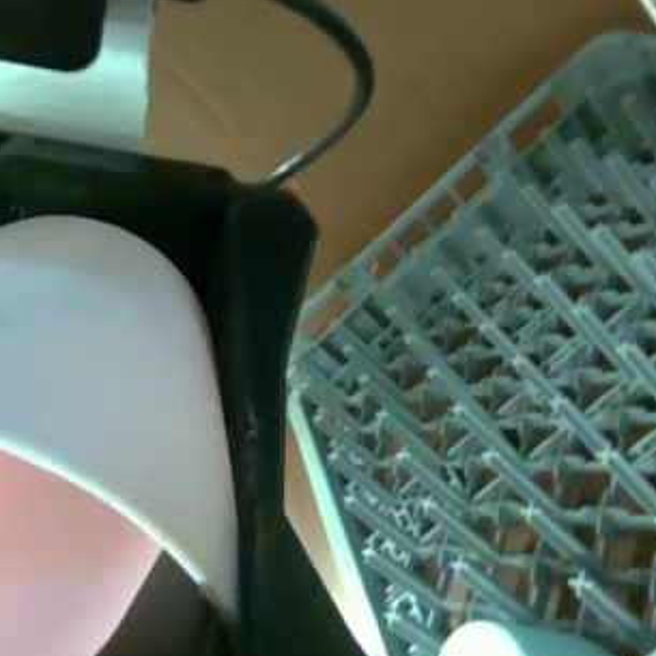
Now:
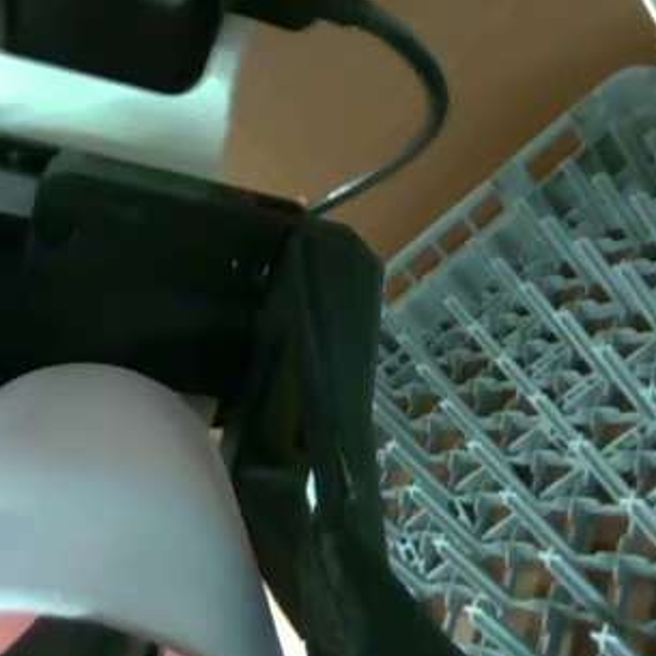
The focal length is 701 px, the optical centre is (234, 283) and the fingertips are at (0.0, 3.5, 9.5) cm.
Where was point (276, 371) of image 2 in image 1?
[226, 323]
